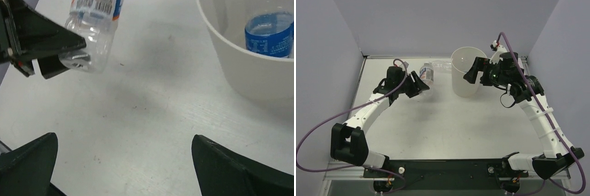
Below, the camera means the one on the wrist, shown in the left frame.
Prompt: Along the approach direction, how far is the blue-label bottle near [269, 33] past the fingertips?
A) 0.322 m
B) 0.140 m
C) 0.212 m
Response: C

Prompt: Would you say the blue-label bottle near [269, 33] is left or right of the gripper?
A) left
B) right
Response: B

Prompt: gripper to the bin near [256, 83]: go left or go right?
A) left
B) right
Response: B

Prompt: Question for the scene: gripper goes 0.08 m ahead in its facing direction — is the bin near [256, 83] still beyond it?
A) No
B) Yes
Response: B

